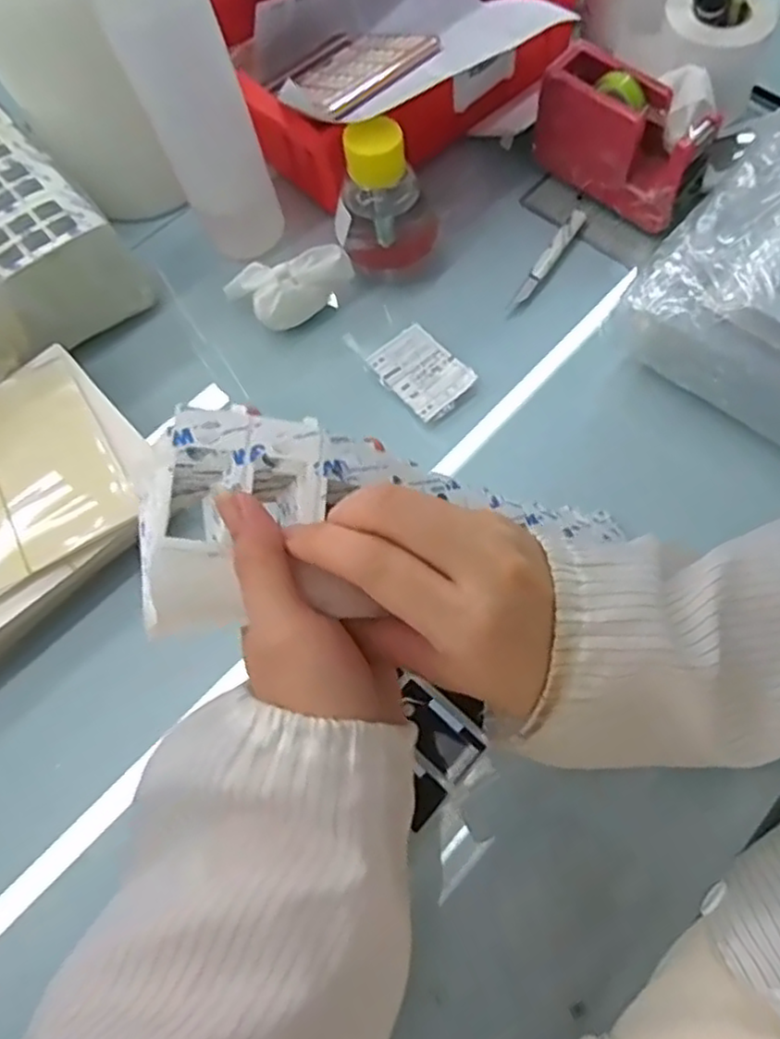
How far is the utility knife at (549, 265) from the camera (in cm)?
52.3
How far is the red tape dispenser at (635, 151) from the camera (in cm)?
51.0
